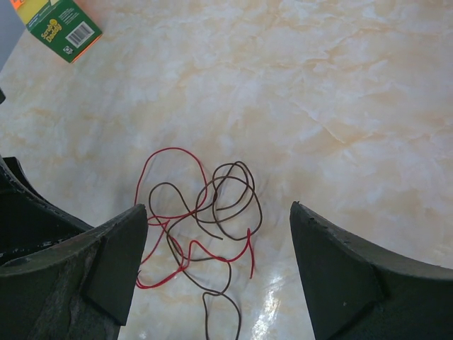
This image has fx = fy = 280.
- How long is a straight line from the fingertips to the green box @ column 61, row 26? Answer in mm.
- 391 mm.
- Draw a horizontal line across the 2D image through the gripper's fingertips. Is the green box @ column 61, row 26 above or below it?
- Above.
